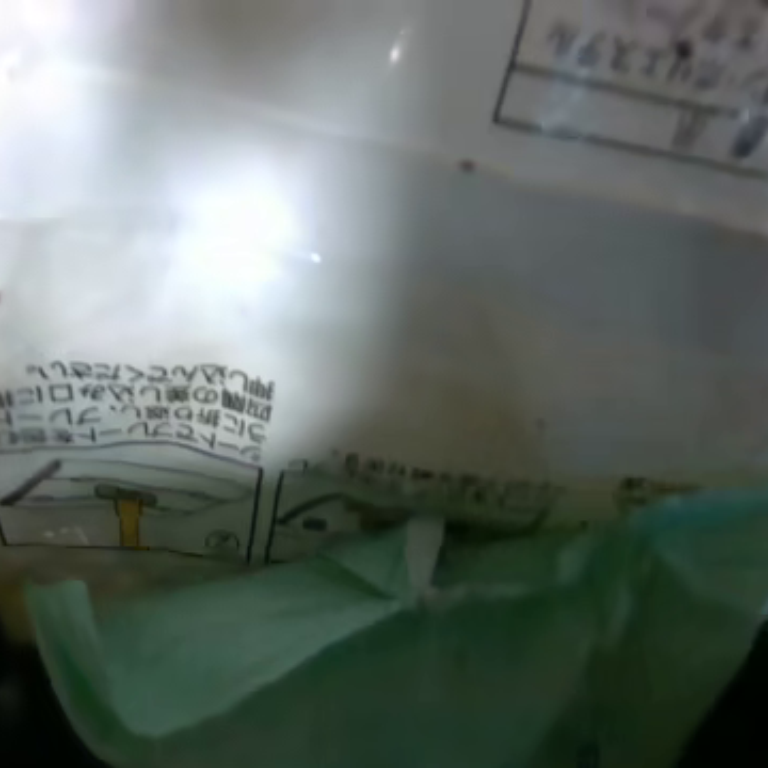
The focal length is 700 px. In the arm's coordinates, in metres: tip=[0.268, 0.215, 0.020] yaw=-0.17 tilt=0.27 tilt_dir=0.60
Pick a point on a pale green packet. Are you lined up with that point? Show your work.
Pale green packet: at (540, 649)
Where the gripper would land: (302, 630)
Offset right in the picture ≈ 0.025 m
Offset up in the picture ≈ 0.008 m (measured in the arm's xy plane; from this camera angle, the point appears below the landing spot)
Picture right, in the arm's axes = (cos(yaw), sin(yaw)) = (cos(-0.17), sin(-0.17)) = (0.986, -0.169)
Picture up, in the arm's axes = (-sin(yaw), cos(yaw)) = (0.169, 0.986)
Move = offset right * picture right + offset up * picture up = 0.025 * (0.986, -0.169) + 0.008 * (0.169, 0.986) = (0.026, 0.004) m
New position = tip + move = (0.268, 0.215) + (0.026, 0.004) = (0.294, 0.219) m
Distance to move = sqrt(0.026^2 + 0.004^2) = 0.026 m
Lined up (within 0.02 m)? 0.026 >= 0.02, so no
